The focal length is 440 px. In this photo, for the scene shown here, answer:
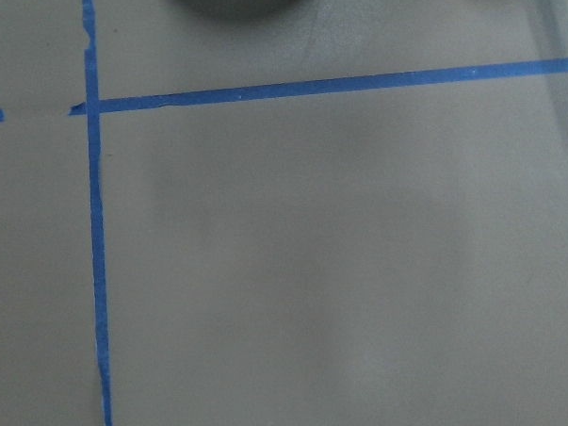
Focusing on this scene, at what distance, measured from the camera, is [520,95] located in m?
0.313

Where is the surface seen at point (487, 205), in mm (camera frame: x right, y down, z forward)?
(145, -5, 312)

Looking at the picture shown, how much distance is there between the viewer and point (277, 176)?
1.055 ft

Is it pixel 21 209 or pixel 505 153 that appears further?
pixel 21 209

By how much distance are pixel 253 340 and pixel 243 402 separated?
0.046 meters

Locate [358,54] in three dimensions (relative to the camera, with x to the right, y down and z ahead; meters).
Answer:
(0.055, -0.117, 0.321)

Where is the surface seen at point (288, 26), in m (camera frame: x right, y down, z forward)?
(0.003, -0.138, 0.324)

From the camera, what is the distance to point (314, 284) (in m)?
0.318

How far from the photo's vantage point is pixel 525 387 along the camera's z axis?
1.008 feet

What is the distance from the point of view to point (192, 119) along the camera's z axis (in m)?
0.326

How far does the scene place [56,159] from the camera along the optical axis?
332 mm

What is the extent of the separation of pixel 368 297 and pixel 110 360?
0.198 metres

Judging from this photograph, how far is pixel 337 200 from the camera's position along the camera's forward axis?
1.045 ft

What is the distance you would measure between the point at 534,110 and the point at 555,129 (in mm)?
20

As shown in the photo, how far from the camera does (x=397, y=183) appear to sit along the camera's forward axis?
1.038 feet

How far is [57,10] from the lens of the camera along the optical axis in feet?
1.099

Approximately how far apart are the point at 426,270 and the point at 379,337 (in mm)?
59

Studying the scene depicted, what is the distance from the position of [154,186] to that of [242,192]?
0.219 ft

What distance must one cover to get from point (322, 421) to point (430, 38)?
289 mm
